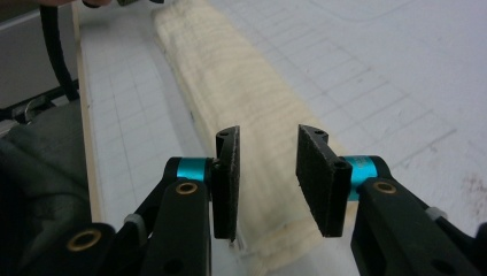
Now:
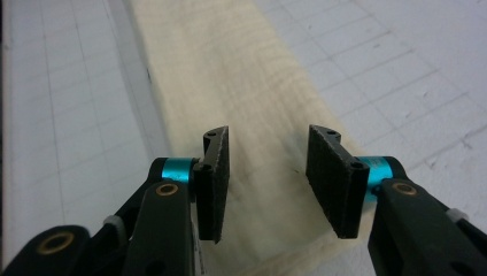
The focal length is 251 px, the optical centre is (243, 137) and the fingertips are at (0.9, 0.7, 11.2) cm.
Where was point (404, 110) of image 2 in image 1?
[383, 127]
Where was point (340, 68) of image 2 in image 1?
[333, 99]
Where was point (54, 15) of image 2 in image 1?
[119, 80]
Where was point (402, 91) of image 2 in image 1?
[381, 113]
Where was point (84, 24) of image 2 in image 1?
[141, 84]
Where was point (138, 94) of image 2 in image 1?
[184, 131]
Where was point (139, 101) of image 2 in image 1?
[185, 136]
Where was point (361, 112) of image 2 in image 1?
[350, 131]
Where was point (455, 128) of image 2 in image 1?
[423, 136]
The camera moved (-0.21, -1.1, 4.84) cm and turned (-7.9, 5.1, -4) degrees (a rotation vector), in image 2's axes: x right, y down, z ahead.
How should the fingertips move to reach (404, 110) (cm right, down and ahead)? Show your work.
Match in image 1: (383, 127)
Lens distortion: small
Corrected for the turn = (383, 127) rotated by (7.9, -5.1, 4) degrees = (358, 102)
Shift in x = 358 - 404 = -46 px
Pixels from centre = 358 - 243 = 115 px
Depth = (focal length · move right - pixels from centre · move ahead) / shift = (251 · (-0.21) - 115 · 4.84) / (-46) = (-52.71 - 556.6) / (-46) = -609.31 / (-46) = 13.2 cm
Right of the camera ≈ 8.6 cm
Down from the camera ≈ -1.4 cm
From the fingertips = (right, down, depth) - fingertips = (8.6, -1.4, 13.2) - (0.9, 0.7, 11.2) = (7.7, -2.1, 2.0) cm
Between the fingers? no
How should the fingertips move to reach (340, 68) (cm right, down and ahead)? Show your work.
Match in image 1: (333, 99)
Lens distortion: small
Corrected for the turn = (333, 99) rotated by (7.9, -5.1, 4) degrees = (314, 70)
Shift in x = 314 - 340 = -26 px
Pixels from centre = 314 - 243 = 71 px
Depth = (focal length · move right - pixels from centre · move ahead) / shift = (251 · (-0.21) - 71 · 4.84) / (-26) = (-52.71 - 343.64) / (-26) = -396.35 / (-26) = 15.2 cm
Right of the camera = (x - centre x) · depth / focal length = (340 - 243) · 15.2 / 251 = 5.9 cm
Down from the camera = (y - centre y) · depth / focal length = (68 - 137) · 15.2 / 251 = -4.2 cm
From the fingertips = (right, down, depth) - fingertips = (5.9, -4.2, 15.2) - (0.9, 0.7, 11.2) = (5.0, -4.9, 4.0) cm
Between the fingers? no
